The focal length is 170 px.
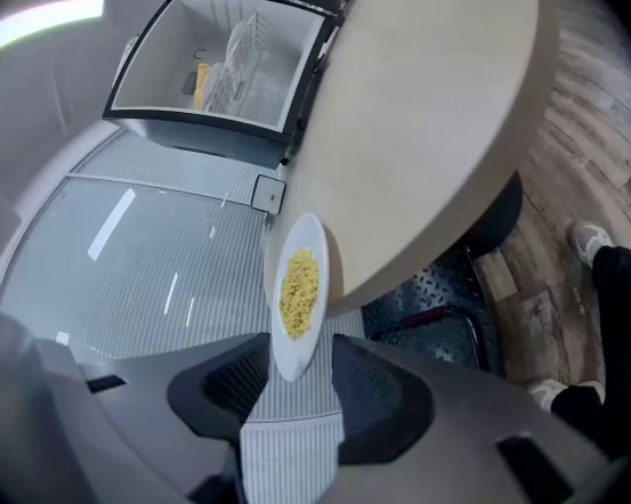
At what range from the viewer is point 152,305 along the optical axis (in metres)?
0.539

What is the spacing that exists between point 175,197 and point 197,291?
1.988 ft

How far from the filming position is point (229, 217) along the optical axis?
2.992 ft

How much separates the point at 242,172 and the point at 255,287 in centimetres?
85.4

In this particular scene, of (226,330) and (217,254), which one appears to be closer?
(226,330)

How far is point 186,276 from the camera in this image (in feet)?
2.184

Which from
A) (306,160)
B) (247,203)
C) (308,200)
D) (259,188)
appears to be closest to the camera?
(308,200)

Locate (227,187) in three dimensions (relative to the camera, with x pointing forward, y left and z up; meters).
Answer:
(0.997, 0.562, 0.420)

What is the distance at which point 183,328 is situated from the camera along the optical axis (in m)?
0.558

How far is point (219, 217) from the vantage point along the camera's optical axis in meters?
0.884

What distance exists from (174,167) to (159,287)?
86.8 cm

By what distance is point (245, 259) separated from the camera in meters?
0.834

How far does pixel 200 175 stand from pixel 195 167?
0.107 m

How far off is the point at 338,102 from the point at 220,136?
0.984ft

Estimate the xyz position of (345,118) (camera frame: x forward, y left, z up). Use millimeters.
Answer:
(152, -32, 138)

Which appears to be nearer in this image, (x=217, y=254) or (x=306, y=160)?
(x=306, y=160)

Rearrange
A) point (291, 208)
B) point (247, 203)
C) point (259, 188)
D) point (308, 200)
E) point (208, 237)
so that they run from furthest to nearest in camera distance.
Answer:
point (247, 203) > point (208, 237) > point (259, 188) > point (291, 208) > point (308, 200)

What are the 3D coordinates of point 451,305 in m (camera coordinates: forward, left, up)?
(0.493, -0.460, -0.176)

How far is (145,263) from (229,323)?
19.77 inches

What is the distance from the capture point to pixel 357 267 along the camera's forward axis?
116 millimetres

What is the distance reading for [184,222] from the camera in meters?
0.777

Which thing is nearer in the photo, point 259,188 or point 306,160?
point 306,160

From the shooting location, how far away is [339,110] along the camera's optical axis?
16.9 cm
